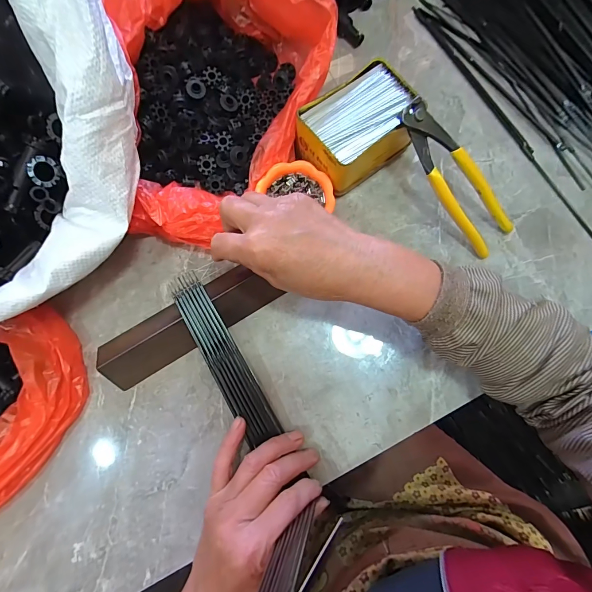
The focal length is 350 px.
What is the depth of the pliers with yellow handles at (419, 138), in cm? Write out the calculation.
Endpoints: (399, 115), (488, 253)
Physical size ≈ 16.1 cm
Apparent size = sqrt((488 - 399)^2 + (253 - 115)^2) = 164 px
Distance from the camera = focal length * physical size / apparent size = 350 * 16.1 / 164 = 34.4 cm
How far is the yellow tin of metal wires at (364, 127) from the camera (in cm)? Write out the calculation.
Endpoints: (297, 156), (404, 80)
Physical size ≈ 13.5 cm
Apparent size = sqrt((404 - 297)^2 + (156 - 80)^2) = 131 px
Distance from the camera = focal length * physical size / apparent size = 350 * 13.5 / 131 = 36.1 cm
